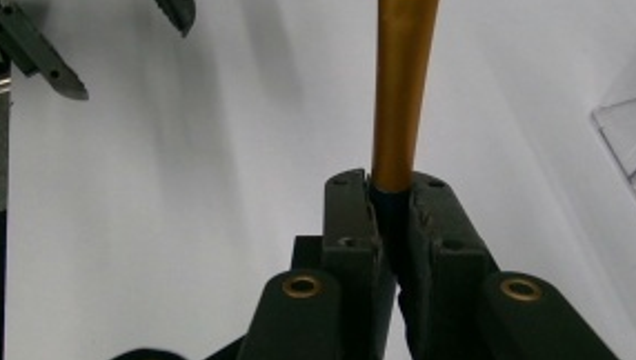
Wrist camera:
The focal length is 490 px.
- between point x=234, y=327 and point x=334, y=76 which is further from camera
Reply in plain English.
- For point x=234, y=327 versus point x=334, y=76, the deeper object is point x=334, y=76.
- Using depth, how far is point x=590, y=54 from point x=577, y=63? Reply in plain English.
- The 3D distance between point x=590, y=54 and point x=577, y=63 comes to 0.010 meters.
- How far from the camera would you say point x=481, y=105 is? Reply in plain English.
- The camera is separated from point x=481, y=105 by 0.261 meters.
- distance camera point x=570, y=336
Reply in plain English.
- Judging by eye, point x=570, y=336 is 0.059 meters from the camera.
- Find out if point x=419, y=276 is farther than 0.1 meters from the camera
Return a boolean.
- false
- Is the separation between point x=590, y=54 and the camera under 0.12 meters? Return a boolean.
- false
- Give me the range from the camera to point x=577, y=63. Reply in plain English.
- From the lens, point x=577, y=63 is about 0.263 meters away.
